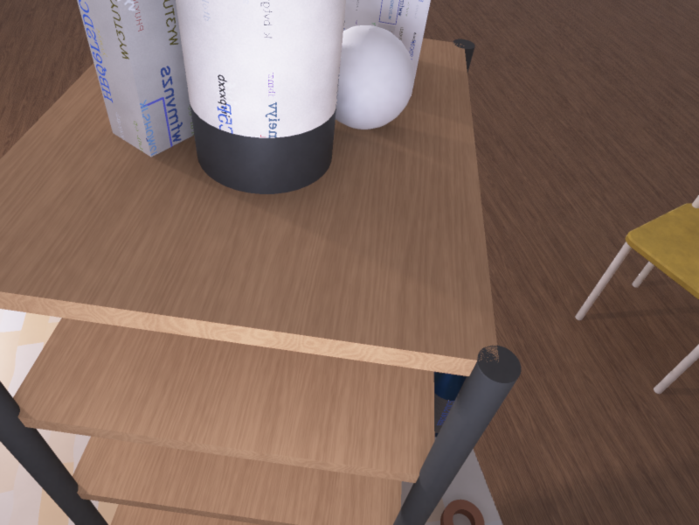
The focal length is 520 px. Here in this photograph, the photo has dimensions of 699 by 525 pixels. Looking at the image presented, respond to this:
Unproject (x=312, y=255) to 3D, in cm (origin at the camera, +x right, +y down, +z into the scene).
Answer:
(-2.0, -0.4, 28.4)

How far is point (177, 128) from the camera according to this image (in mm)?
333

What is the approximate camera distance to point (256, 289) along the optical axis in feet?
0.866

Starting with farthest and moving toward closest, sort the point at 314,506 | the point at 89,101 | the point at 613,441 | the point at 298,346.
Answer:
the point at 613,441 → the point at 314,506 → the point at 89,101 → the point at 298,346

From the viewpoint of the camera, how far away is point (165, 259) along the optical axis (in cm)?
27.2

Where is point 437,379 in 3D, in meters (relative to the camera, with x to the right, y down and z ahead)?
(0.125, 0.166, 0.742)

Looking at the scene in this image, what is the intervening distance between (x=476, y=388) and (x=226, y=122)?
0.190 metres

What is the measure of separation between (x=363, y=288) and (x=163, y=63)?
174 millimetres

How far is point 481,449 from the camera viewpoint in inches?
67.22

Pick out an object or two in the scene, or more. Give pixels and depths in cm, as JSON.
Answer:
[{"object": "ball", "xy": [372, 78], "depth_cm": 32.5}]

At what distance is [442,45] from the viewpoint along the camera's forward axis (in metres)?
0.483

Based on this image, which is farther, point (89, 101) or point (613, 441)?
point (613, 441)

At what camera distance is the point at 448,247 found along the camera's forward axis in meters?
0.299

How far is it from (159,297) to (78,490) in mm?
306

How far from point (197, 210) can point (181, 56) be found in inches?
3.65

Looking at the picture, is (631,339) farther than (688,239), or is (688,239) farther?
(631,339)

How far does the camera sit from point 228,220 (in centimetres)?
29.6

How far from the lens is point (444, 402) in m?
0.756
